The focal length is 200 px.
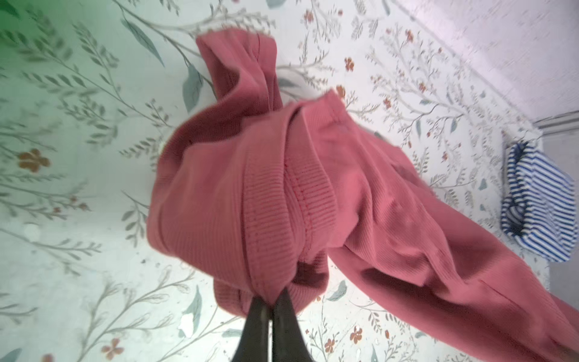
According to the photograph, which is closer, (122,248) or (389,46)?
(122,248)

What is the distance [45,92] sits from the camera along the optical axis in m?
0.14

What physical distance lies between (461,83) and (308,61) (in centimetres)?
31.1

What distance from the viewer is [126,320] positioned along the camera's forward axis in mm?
140

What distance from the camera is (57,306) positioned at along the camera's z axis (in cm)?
12.7

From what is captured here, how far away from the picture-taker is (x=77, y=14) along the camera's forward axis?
0.15 metres

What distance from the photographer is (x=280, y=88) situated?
0.20m

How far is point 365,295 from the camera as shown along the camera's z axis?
222mm

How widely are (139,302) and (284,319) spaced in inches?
5.07

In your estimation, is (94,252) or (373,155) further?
(373,155)

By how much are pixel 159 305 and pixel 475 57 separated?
0.60 metres

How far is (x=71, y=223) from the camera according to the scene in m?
0.13

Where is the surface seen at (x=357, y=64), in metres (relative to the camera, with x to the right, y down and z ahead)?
(0.104, -0.134, 0.252)

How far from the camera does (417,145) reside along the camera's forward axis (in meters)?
0.28

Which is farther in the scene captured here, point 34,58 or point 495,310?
point 495,310

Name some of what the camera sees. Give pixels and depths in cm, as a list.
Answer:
- tabletop (78, 238): 13.4 cm

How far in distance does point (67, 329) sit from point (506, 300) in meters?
0.34

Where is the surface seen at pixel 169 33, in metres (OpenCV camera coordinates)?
(-0.087, -0.114, 0.169)
